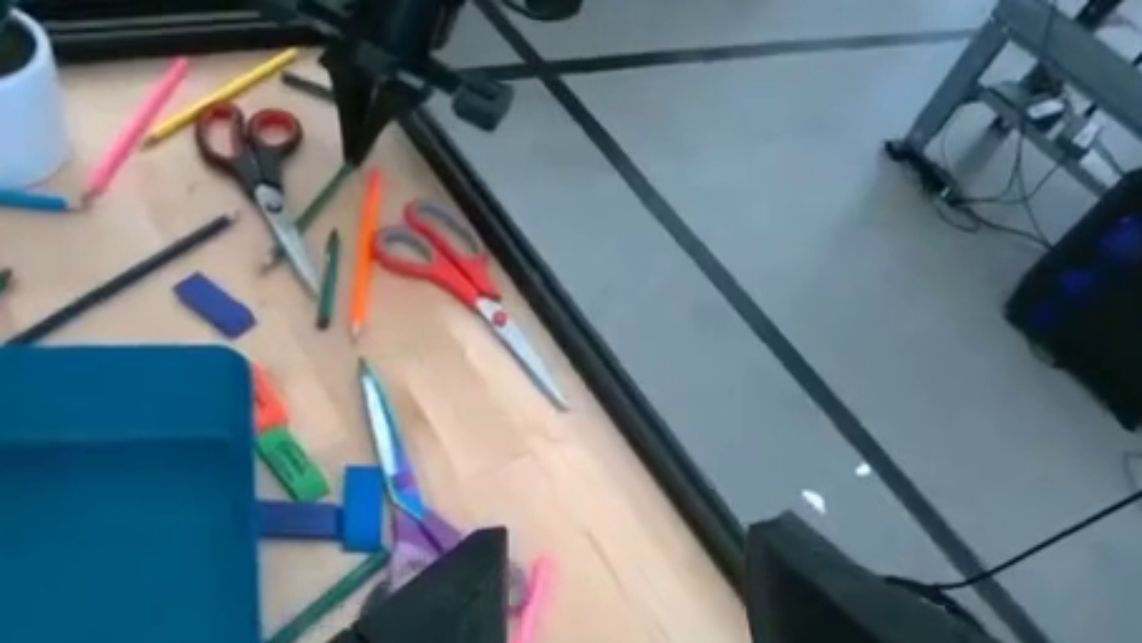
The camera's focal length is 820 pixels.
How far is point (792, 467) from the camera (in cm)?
171.0
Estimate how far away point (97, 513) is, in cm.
40.5
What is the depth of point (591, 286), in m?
1.866
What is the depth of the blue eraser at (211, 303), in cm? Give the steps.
Real span: about 5.3 cm
Edge pixels: (181, 281), (248, 330)
Span in pixels = sqrt((248 - 181)^2 + (330 - 281)^2) = 83 px
Distance from the camera = focal length * real span / span in pixels = 820 * 5.3 / 83 = 52.4 cm
